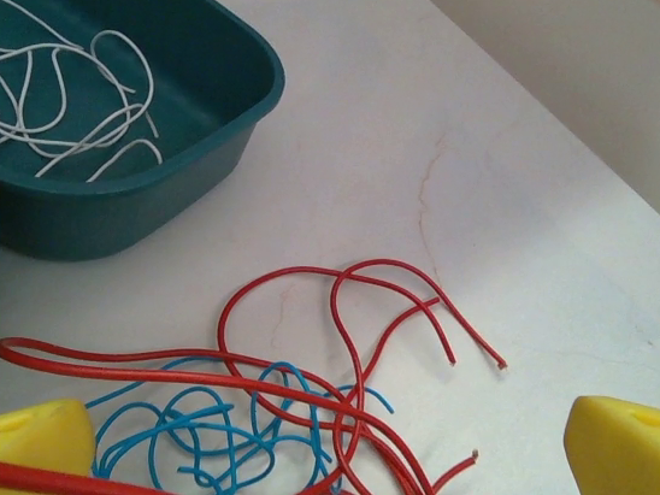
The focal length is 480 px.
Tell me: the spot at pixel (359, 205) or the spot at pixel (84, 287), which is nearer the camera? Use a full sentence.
Between the spot at pixel (359, 205) and the spot at pixel (84, 287), the one closer to the camera is the spot at pixel (84, 287).
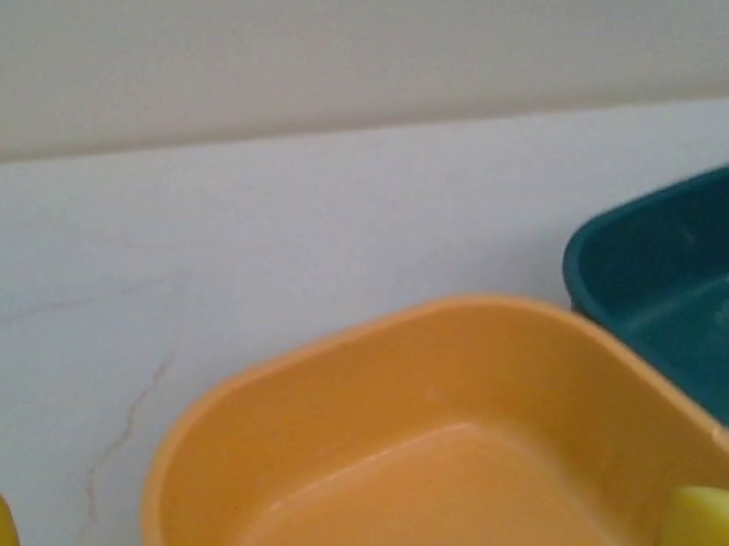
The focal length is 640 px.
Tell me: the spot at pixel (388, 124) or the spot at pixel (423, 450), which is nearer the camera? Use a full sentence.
Between the spot at pixel (388, 124) and the spot at pixel (423, 450), the one closer to the camera is the spot at pixel (423, 450).
